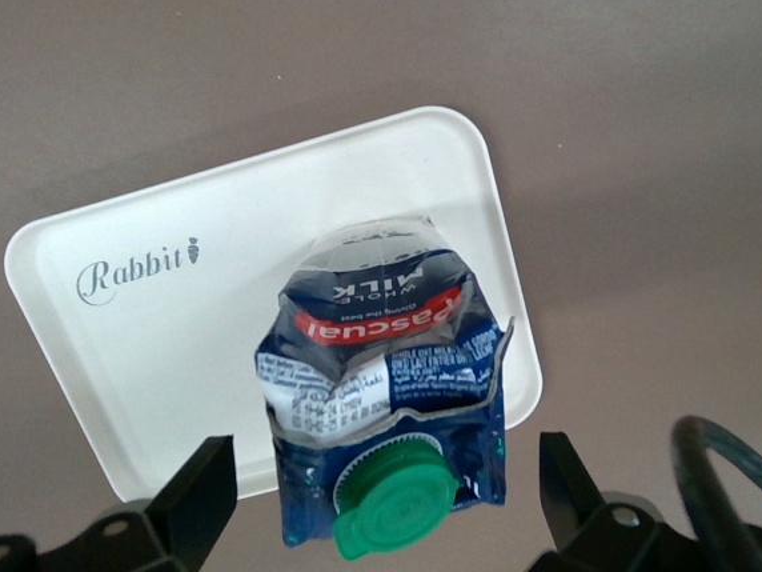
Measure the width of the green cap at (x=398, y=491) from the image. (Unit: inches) Approx. 1.3 in.
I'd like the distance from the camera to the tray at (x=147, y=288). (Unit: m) Approx. 0.322 m.
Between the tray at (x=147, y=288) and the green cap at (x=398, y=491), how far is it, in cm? Approx. 26.0 cm.
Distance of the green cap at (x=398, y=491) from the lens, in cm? Approx. 12.6 cm.
